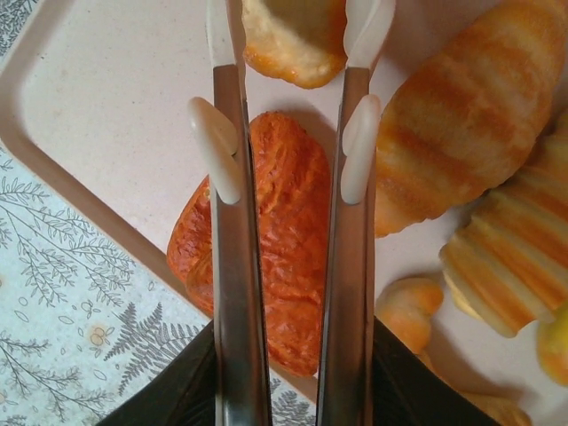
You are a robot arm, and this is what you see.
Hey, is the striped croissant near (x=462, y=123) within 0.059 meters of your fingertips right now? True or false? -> False.
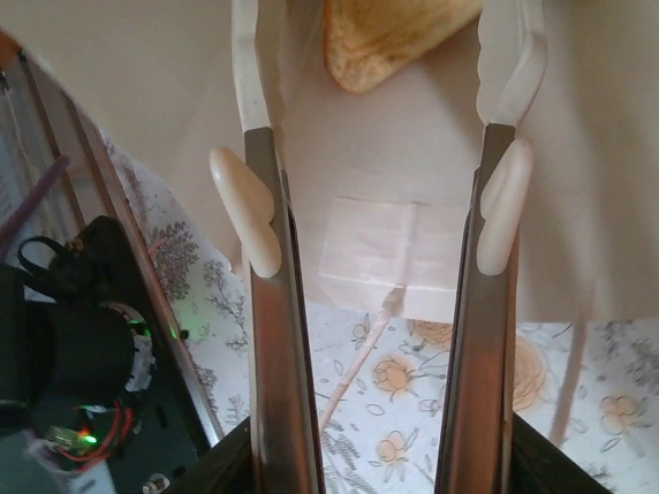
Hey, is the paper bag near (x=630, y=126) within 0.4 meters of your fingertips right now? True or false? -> True.
